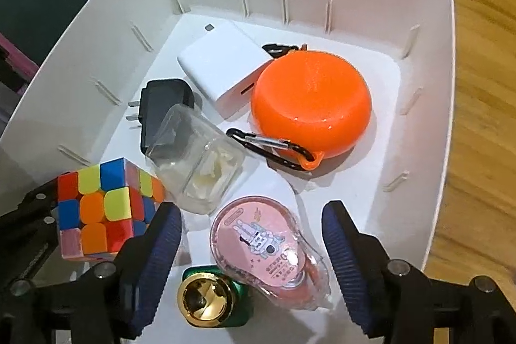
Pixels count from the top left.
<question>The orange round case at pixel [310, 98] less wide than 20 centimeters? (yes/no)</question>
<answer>yes</answer>
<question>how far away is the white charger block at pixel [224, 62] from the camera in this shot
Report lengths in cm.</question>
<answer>~21.9 centimeters</answer>
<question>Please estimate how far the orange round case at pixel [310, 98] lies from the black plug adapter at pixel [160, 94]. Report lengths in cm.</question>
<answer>~11.4 centimeters</answer>
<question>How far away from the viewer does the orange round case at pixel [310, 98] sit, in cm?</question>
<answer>~17.9 centimeters</answer>
